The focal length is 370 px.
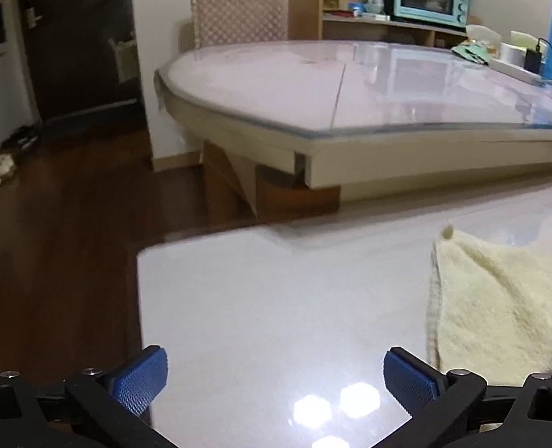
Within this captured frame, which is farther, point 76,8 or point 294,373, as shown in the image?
point 76,8

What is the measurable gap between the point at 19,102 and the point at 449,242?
322.4cm

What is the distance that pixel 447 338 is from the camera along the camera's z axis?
0.872 feet

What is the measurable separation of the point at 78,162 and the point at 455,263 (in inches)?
90.75

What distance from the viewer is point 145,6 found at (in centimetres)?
140.9

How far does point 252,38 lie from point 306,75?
3.585 feet

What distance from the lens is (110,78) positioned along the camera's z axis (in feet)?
8.816

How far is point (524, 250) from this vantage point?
34.5 cm

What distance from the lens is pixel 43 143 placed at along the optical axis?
96.52 inches

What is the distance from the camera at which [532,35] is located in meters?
1.164

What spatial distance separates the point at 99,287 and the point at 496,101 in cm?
129.7

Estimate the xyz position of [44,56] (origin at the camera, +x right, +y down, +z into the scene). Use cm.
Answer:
(-189.8, -144.4, 245.0)

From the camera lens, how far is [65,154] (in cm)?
221.0

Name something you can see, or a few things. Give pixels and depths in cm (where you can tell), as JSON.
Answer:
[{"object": "white table", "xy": [274, 291], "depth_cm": 31.3}, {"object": "larger glass-topped table", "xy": [374, 81]}, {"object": "pale yellow towel", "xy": [513, 301], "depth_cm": 29.4}]

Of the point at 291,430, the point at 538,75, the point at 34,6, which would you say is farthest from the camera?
the point at 34,6

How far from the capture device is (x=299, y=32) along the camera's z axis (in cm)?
149.3

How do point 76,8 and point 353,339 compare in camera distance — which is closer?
point 353,339

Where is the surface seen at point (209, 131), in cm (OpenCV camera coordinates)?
(-8.0, -11.4, 44.2)
